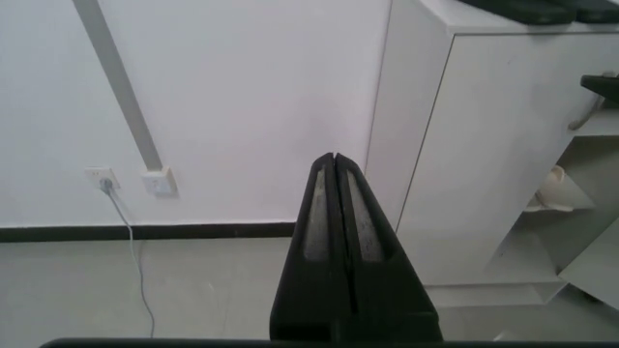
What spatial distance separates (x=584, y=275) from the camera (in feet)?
2.30

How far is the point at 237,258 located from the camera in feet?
3.00

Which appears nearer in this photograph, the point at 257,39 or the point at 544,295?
the point at 257,39

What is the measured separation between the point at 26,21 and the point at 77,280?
0.66m

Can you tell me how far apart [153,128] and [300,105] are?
32.5cm

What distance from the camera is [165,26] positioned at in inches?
21.89

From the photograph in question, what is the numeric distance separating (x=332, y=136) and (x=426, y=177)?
0.30 m

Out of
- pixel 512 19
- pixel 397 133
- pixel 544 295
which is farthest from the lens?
pixel 544 295

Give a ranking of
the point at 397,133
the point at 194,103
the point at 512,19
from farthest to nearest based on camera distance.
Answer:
the point at 194,103 > the point at 397,133 > the point at 512,19

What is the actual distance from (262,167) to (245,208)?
16.0cm

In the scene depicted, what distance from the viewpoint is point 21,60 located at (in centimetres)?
58.8

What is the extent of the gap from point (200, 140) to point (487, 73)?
57.6cm

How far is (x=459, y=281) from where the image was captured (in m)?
0.74

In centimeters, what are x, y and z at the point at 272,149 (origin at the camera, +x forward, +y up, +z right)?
(74.7, 6.9, -8.4)

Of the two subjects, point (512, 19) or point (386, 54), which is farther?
point (386, 54)

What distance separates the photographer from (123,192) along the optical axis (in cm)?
82.5

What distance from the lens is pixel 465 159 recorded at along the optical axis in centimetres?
45.8

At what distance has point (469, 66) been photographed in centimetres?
35.7

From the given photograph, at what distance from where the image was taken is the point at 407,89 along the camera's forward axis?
47.8 cm

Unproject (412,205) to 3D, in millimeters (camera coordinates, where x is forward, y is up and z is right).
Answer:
(515, -43, 169)

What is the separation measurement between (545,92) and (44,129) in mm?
918

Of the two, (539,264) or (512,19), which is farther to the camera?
(539,264)

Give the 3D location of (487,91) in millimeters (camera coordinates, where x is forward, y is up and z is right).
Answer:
(382, 106, 217)
